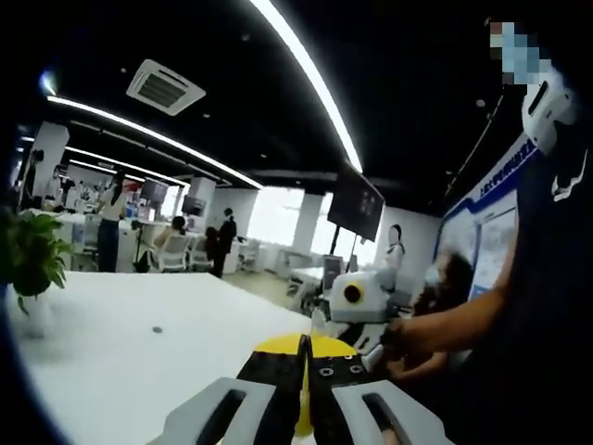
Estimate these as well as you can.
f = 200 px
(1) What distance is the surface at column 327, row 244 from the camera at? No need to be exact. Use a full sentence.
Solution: Looking through the camera, the surface at column 327, row 244 is about 4.5 m away.
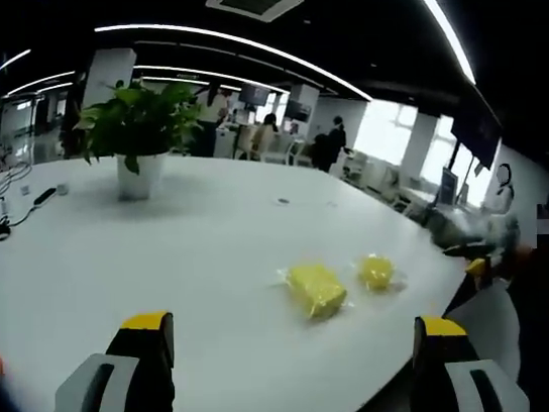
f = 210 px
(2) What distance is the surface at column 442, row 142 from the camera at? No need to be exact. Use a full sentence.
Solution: Looking through the camera, the surface at column 442, row 142 is about 3.2 m away.
